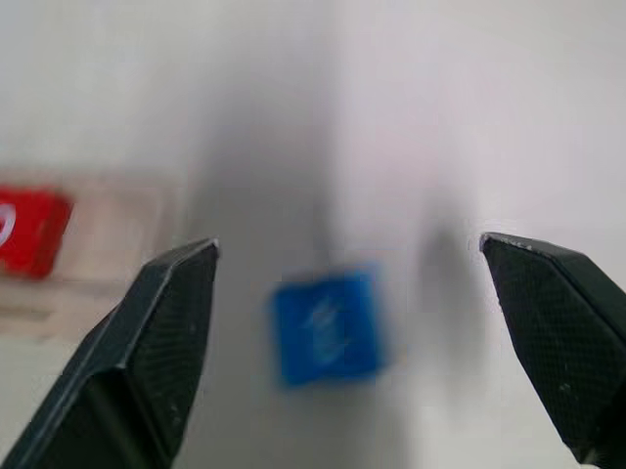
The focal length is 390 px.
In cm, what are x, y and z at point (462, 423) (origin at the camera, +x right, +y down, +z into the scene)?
(4.3, 5.4, 10.8)

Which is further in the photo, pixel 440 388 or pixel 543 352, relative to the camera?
pixel 440 388

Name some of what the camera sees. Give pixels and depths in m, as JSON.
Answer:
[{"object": "small blue square block", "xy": [329, 325], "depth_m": 0.119}]

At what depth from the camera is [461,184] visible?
0.427ft

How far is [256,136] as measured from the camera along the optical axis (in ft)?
0.488

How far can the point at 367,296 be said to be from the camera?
122mm

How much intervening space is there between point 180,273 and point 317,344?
5.6 centimetres

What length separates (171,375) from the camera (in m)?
0.067

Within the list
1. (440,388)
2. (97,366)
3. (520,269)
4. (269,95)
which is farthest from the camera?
(269,95)

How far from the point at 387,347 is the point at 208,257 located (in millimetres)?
60

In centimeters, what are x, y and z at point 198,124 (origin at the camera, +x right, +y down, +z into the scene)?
(-4.4, -4.4, 15.4)

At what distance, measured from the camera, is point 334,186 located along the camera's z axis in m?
0.138

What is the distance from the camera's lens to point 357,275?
0.410ft

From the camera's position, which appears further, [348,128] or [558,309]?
[348,128]

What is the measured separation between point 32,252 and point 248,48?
0.115m

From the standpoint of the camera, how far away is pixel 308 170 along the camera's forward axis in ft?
0.465

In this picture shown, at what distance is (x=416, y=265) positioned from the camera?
0.406ft

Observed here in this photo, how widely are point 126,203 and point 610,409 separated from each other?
149 millimetres
